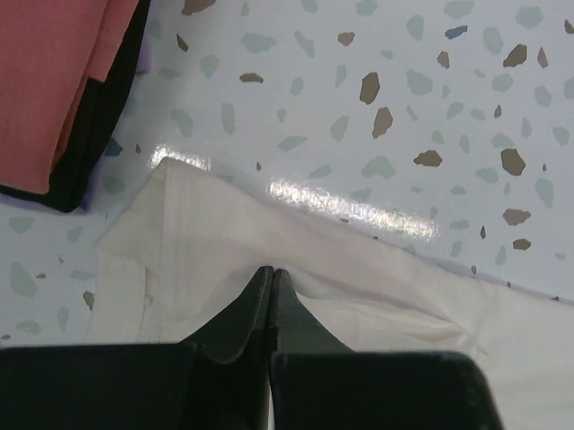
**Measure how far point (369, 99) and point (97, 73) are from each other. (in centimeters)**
15.3 cm.

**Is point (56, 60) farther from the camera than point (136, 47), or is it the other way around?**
Point (136, 47).

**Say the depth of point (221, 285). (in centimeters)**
20.7 cm.

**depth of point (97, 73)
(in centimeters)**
14.4 cm.

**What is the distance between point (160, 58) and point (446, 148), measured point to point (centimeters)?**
18.9 cm.

